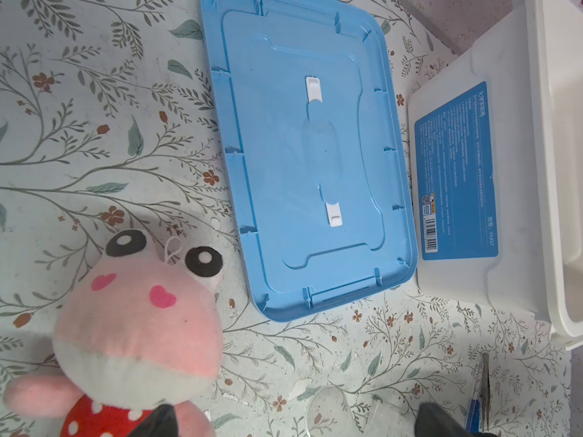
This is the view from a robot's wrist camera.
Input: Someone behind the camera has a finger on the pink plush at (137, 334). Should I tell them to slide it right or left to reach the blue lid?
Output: Right.
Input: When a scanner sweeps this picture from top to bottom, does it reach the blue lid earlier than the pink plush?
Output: Yes.
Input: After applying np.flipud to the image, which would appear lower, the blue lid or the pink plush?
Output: The blue lid.
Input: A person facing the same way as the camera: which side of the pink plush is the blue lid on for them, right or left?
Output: Right.
